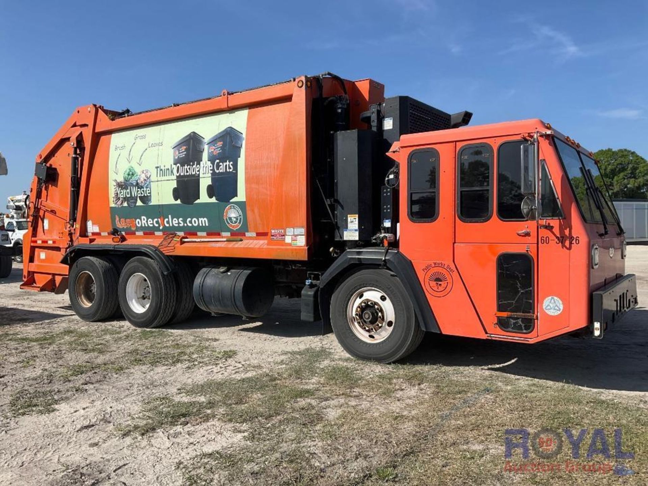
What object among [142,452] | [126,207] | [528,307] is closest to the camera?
[142,452]

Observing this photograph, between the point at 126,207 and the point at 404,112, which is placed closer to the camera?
the point at 404,112

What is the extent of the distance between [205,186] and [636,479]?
607 cm

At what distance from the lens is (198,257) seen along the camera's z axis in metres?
8.07

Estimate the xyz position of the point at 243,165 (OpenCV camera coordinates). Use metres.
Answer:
(-1.08, -1.04, 7.03)

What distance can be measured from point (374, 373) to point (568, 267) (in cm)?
216

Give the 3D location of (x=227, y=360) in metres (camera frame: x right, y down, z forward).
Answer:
(-1.14, 1.39, 6.21)

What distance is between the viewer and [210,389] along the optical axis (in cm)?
506

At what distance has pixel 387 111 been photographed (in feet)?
20.8

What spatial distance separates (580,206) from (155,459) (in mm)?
4194

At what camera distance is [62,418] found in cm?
440

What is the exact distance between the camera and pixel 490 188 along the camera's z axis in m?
5.07

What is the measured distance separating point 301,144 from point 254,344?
8.93ft

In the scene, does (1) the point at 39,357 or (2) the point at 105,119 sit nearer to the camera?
(1) the point at 39,357

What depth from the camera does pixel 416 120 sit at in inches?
256

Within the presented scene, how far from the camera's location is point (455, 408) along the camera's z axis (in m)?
4.37

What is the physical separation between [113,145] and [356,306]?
541cm

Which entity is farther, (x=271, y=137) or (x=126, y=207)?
(x=126, y=207)

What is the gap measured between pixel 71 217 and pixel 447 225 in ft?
23.6

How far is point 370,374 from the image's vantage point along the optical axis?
545 centimetres

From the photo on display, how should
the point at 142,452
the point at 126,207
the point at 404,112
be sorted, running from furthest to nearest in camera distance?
the point at 126,207
the point at 404,112
the point at 142,452

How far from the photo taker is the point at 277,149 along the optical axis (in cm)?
667

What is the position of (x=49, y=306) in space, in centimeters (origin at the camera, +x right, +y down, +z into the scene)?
(-572, 132, 1092)
